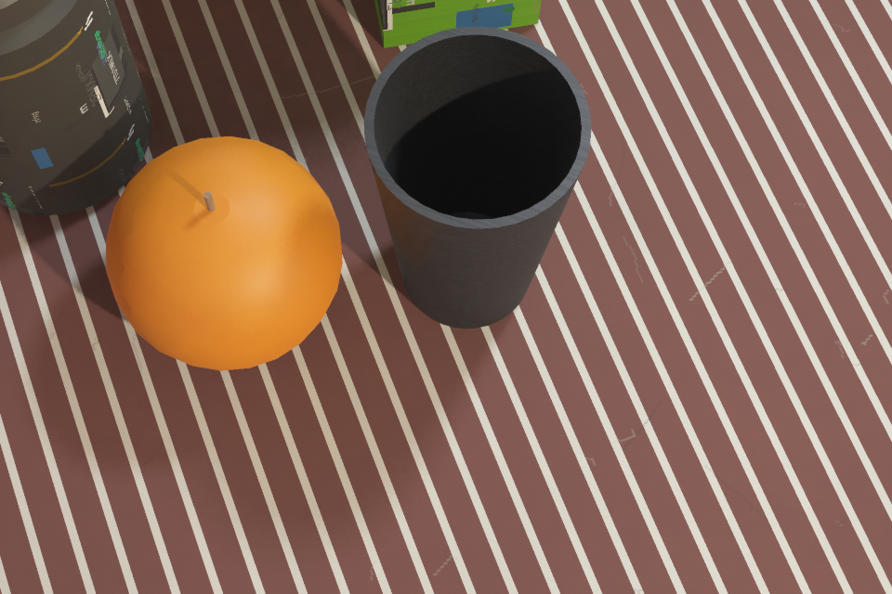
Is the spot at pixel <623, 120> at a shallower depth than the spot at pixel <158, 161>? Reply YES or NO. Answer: NO.
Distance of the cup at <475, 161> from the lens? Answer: 53.8 cm.
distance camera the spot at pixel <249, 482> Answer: 53.6 cm.
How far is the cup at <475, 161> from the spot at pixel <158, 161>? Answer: 11.1 cm.
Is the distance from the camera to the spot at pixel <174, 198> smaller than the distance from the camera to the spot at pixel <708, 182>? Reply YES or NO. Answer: YES.
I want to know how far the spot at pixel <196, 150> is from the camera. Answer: 50.7 cm.
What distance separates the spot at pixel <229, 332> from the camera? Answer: 49.7 cm.
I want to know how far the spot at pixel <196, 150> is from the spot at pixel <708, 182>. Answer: 19.9 cm.
